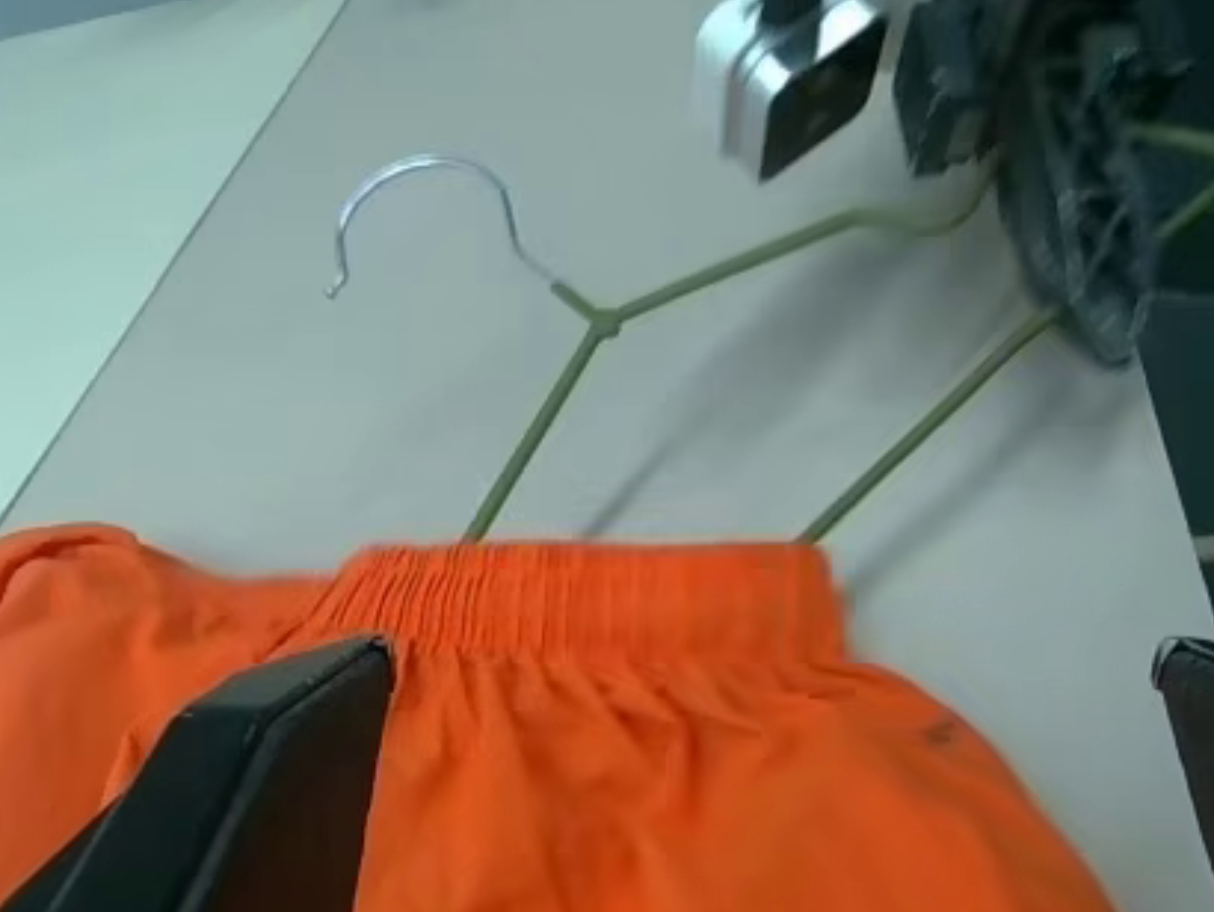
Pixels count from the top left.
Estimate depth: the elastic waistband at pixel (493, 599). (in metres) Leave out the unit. 0.30
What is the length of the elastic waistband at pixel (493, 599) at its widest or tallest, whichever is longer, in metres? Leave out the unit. 0.13
